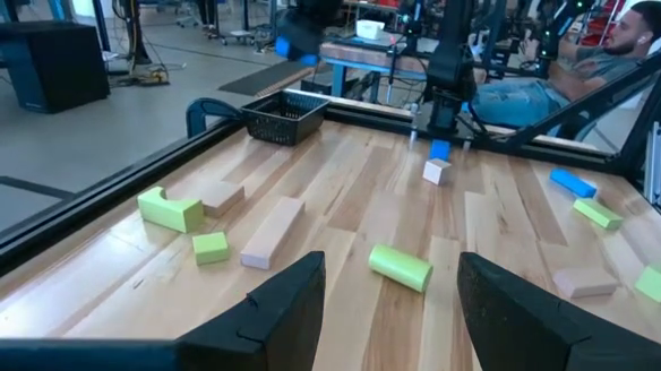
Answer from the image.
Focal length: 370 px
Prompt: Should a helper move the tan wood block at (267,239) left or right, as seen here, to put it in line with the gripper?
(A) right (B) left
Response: A

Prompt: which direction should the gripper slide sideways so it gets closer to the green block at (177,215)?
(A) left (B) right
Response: A

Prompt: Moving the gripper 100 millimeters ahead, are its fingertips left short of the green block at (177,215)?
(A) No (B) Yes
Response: B

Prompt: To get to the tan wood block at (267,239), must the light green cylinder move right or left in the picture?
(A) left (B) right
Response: A

